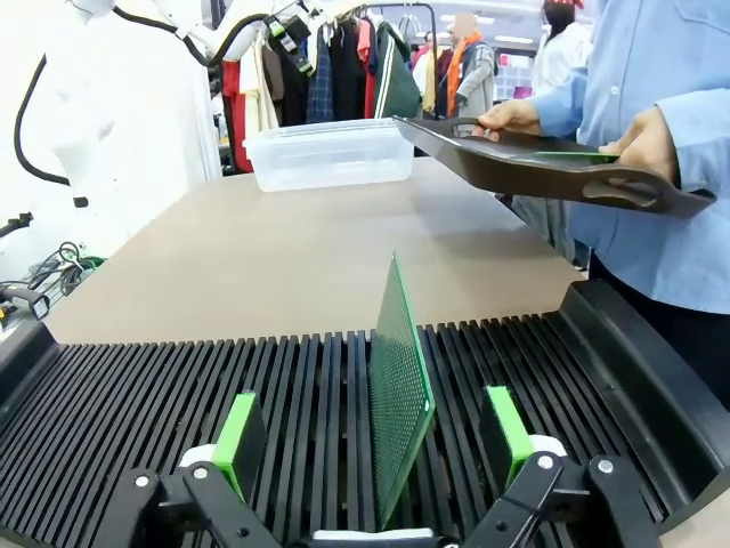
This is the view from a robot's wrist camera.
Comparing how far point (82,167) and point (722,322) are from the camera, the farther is point (82,167).
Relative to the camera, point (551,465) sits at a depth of 9.1 centimetres.
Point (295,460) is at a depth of 18.3 centimetres.
